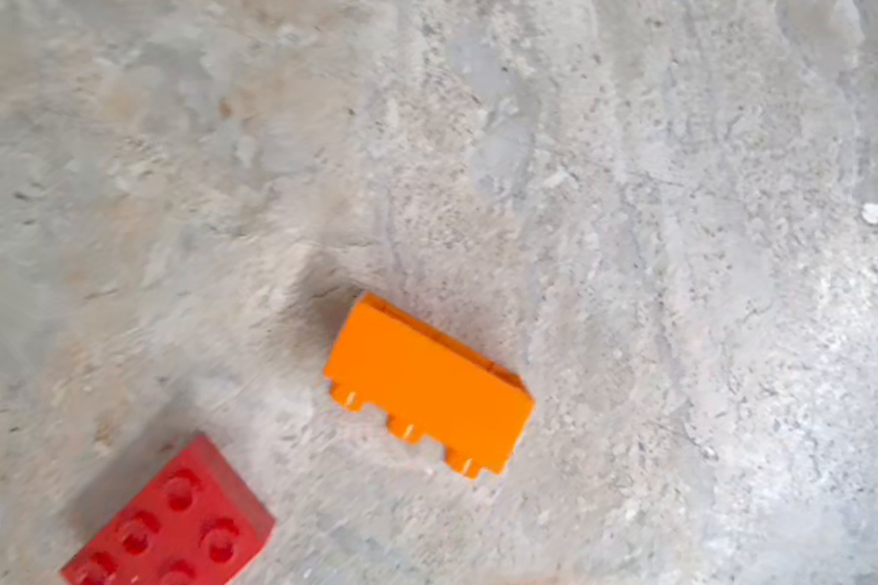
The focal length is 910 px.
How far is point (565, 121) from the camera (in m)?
0.239
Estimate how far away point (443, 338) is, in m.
0.226
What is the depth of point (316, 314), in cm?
24.7
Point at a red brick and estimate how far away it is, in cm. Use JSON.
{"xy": [166, 546], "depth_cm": 23.4}
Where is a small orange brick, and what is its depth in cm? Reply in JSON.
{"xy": [428, 383], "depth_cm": 22.1}
